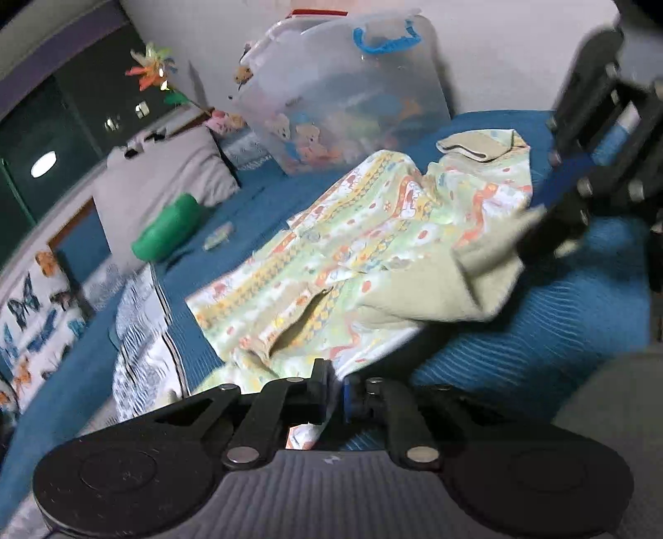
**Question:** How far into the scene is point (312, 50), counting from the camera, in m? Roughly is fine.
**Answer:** The camera is 0.34 m from point (312, 50).

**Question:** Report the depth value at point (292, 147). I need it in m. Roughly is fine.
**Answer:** Around 0.60 m.

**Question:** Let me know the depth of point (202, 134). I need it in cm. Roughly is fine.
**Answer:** 112 cm, roughly.

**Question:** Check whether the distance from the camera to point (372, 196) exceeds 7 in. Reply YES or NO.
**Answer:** YES.

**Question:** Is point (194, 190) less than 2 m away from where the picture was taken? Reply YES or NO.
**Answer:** YES.

